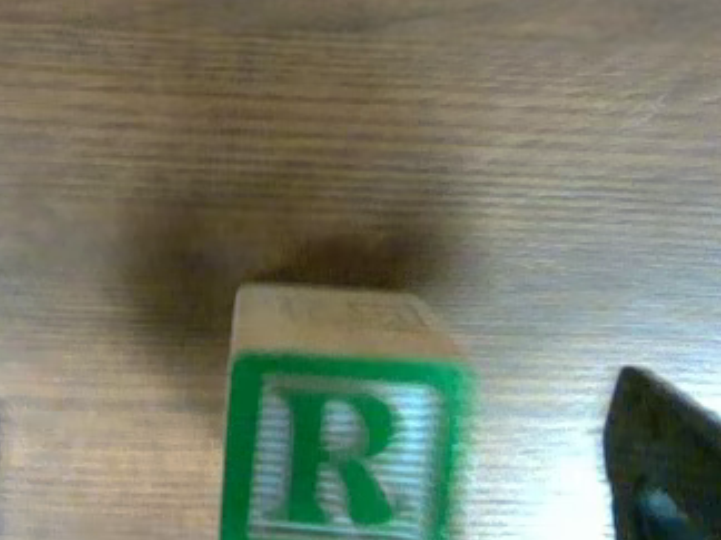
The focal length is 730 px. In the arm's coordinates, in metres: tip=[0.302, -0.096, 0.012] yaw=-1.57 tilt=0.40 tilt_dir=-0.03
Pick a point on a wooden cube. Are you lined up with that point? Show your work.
Wooden cube: at (348, 394)
Going straight down, the gripper lands at: (269, 428)
Offset right in the image: about 0.009 m
Offset up in the image: about 0.008 m
Image right, in the arm's axes = (cos(yaw), sin(yaw)) = (cos(-1.57), sin(-1.57)) = (0.001, -1.000)
Image up, in the arm's axes = (-sin(yaw), cos(yaw)) = (1.000, 0.001)
Move = offset right * image right + offset up * image up = 0.009 * (0.001, -1.000) + 0.008 * (1.000, 0.001) = (0.008, -0.009) m
Target = tip + move = (0.302, -0.096) + (0.008, -0.009) = (0.310, -0.105) m
Length of the move = sqrt(0.008^2 + (-0.009)^2) = 0.012 m
Lined up (within 0.02 m)? 0.012 < 0.02, so yes
